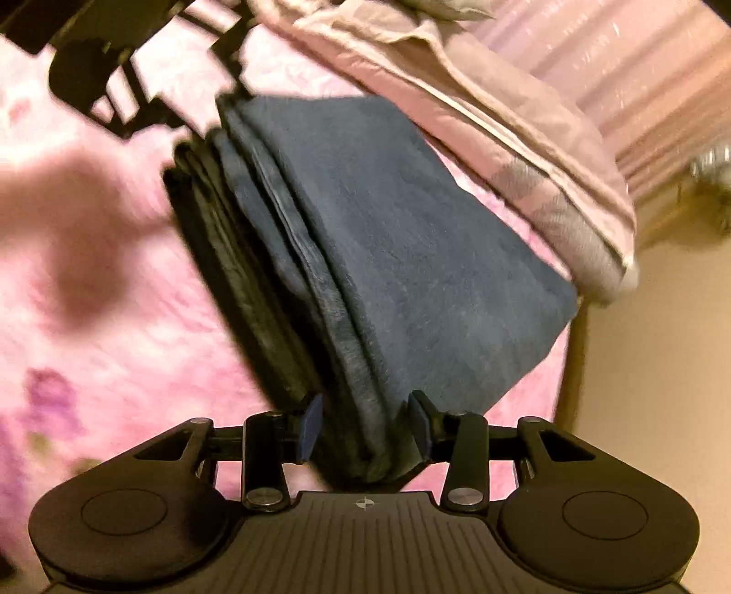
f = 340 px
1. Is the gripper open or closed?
The gripper at the bottom of the photo is open.
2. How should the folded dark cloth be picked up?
Grip all the layers together
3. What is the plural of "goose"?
Geese
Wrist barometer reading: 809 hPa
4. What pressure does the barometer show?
The barometer shows 809 hPa.
5. Find the depth of the fluffy pink floral bed blanket at 92,356. Round it. Use a full sentence.
The depth of the fluffy pink floral bed blanket at 92,356 is 19 cm.
6. Not the pixel distance, the real one: how far is the fluffy pink floral bed blanket at 92,356 from the surface at 124,434? Round it. Use a full sentence.
As the crow flies, the fluffy pink floral bed blanket at 92,356 to the surface at 124,434 is 6 cm.
7. Check whether the surface at 178,254 lies at a greater depth than the surface at 477,140. Reply YES or NO.
NO.
8. Next, the distance between the surface at 434,169 and the surface at 516,179. Round it. Reply in plain English.
Straight-line distance, the surface at 434,169 to the surface at 516,179: 32 cm.
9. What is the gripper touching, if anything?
Its fingers are at the near edge of the folded dark cloth, but it doesn't clearly have a grip on it.
